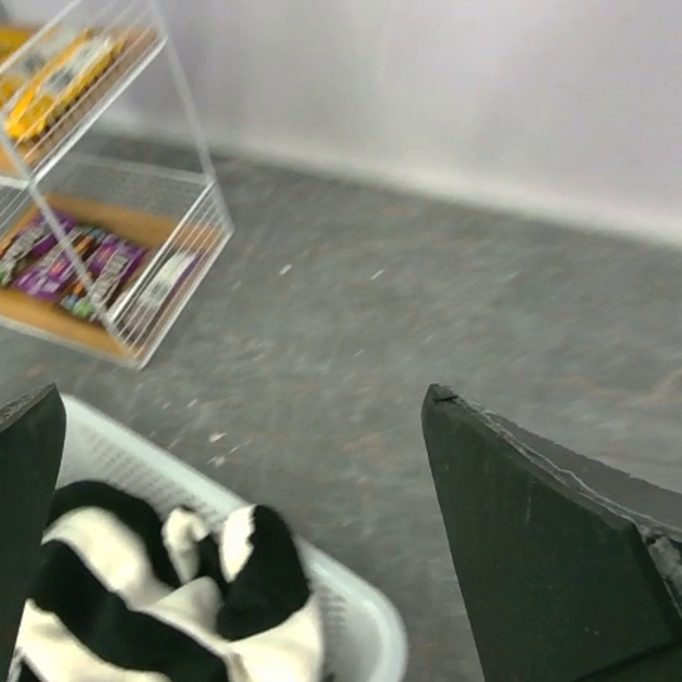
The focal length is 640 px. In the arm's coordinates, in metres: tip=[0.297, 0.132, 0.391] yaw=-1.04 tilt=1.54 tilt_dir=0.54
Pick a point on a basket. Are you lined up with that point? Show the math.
Basket: at (109, 455)
Where the gripper would land if it went straight down: (365, 651)
Gap right in the image ≈ -0.187 m
Gap up in the image ≈ 0.152 m
Image right, in the arm's axes = (cos(yaw), sin(yaw)) = (cos(-1.04), sin(-1.04)) = (0.506, -0.862)
Image up, in the arm's axes = (-sin(yaw), cos(yaw)) = (0.862, 0.506)
Move = gap right · image right + gap up · image up = -0.187 · (0.506, -0.862) + 0.152 · (0.862, 0.506) = (0.036, 0.238) m
New position = tip + move = (0.297, 0.132) + (0.036, 0.238) = (0.333, 0.370) m
Length of the move = √(0.036² + 0.238²) = 0.241 m
Lined up (within 0.02 m)? 0.241 ≥ 0.02, so no
